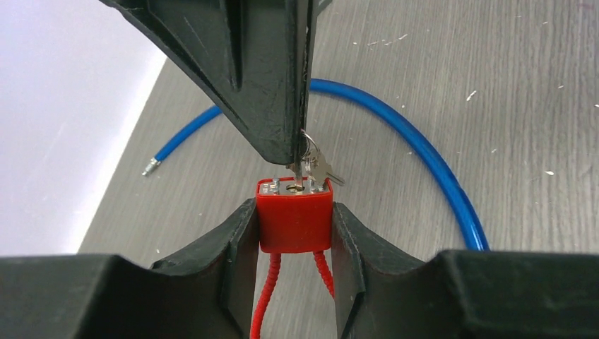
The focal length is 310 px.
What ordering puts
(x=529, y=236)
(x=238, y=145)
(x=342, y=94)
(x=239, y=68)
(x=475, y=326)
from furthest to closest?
1. (x=238, y=145)
2. (x=342, y=94)
3. (x=529, y=236)
4. (x=239, y=68)
5. (x=475, y=326)

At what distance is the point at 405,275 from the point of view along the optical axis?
0.145 ft

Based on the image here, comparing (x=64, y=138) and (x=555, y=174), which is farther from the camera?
(x=64, y=138)

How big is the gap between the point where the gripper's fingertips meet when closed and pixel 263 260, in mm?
144

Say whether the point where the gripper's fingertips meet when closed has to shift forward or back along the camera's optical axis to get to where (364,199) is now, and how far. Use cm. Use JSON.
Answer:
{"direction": "forward", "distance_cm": 9.4}

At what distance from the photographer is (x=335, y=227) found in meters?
0.119

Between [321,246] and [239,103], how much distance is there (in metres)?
0.071

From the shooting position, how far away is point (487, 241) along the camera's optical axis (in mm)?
181

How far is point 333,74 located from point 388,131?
9.9cm

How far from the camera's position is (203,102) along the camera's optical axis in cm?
44.2

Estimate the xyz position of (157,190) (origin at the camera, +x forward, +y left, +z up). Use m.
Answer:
(0.418, 0.196, -0.028)

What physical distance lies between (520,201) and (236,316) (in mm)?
183

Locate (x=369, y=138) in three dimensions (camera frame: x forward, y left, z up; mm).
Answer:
(263, -61, 28)

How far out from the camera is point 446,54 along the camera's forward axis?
0.833ft

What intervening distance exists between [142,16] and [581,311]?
0.127 m

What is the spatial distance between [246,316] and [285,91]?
0.082 meters

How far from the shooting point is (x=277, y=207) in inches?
5.07

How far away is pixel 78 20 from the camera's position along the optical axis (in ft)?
1.614

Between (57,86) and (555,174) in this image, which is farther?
(57,86)

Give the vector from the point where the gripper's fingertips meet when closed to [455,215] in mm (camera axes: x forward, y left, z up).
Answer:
(48, -105, -11)

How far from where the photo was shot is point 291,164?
0.133 metres

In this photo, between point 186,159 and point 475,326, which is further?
point 186,159

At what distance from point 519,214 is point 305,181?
142 millimetres

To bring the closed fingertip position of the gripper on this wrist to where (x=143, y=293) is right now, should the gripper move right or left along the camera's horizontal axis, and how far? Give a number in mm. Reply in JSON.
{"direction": "left", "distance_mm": 19}

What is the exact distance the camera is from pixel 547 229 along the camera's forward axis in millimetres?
174

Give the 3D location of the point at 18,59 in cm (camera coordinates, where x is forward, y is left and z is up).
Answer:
(43.6, 40.6, 15.9)

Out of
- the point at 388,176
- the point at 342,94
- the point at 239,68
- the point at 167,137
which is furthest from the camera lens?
the point at 167,137
